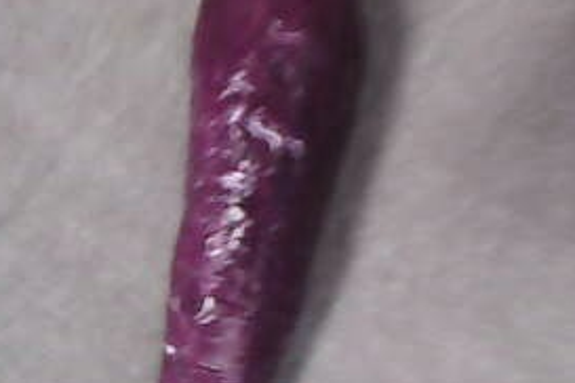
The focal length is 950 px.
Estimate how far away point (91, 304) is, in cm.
28.5
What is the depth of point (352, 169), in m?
0.272
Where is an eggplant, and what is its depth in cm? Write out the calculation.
Position in the image: (276, 53)
Opposite edges: (182, 216), (318, 232)
Apparent size = sqrt((318 - 182)^2 + (232 - 216)^2) = 137 px
True size ≈ 3.7 cm
Distance from the camera = focal length * true size / apparent size = 950 * 3.7 / 137 = 25.7 cm
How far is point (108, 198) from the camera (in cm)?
28.1
